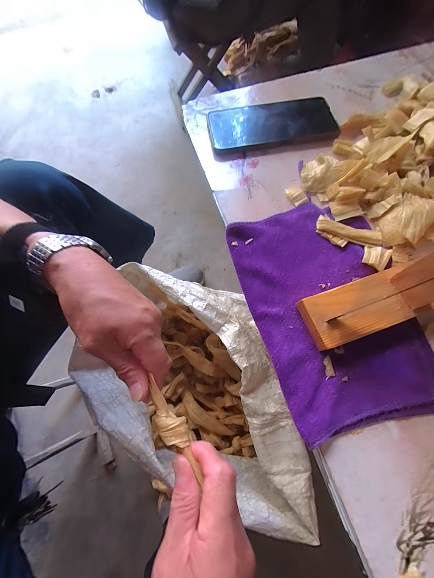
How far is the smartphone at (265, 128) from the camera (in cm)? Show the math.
Edge pixels: (208, 133), (334, 118)
Real size across the view: about 17.1 cm
Size in pixels = sqrt((334 - 208)^2 + (133 - 118)^2) = 127 px
Focal length: about 220 px
Distance from the camera = focal length * real size / size in pixels = 220 * 17.1 / 127 = 29.6 cm
